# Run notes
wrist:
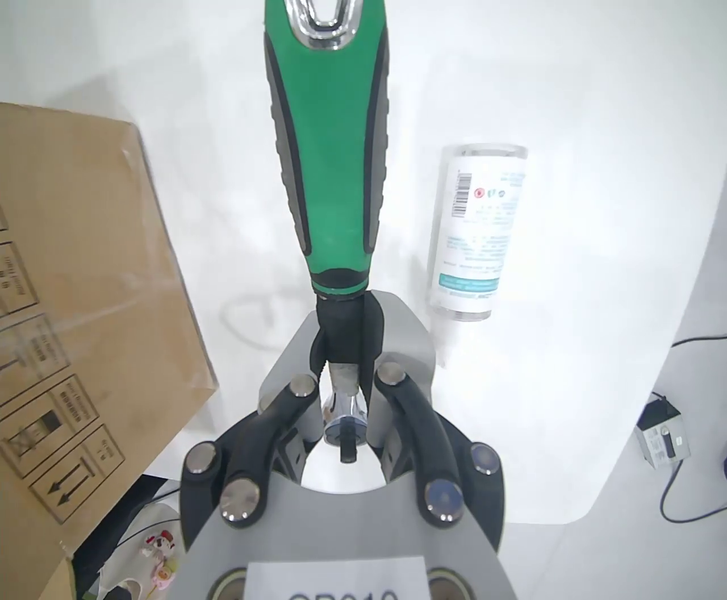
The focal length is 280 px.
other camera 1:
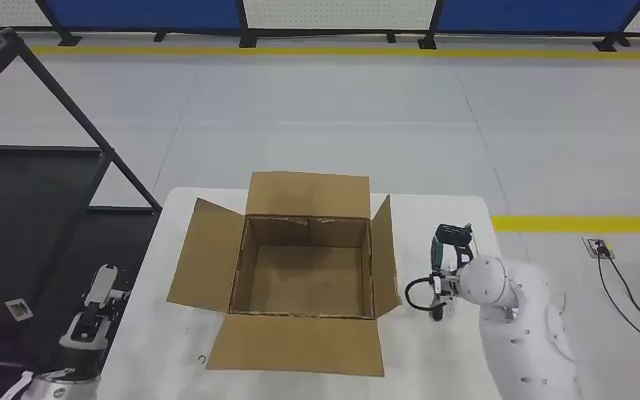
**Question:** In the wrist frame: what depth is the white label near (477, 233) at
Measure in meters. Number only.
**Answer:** 0.145

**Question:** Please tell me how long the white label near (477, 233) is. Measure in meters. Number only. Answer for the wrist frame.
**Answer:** 0.085

